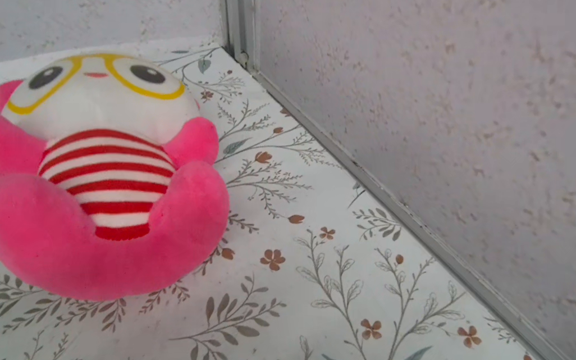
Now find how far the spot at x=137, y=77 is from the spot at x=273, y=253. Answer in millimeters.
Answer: 147
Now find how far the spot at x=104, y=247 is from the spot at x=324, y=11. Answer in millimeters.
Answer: 308
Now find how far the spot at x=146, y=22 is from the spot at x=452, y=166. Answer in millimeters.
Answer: 408
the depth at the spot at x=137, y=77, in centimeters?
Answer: 27.5
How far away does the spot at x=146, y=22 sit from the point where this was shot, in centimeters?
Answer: 50.3
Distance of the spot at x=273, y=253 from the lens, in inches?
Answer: 10.5
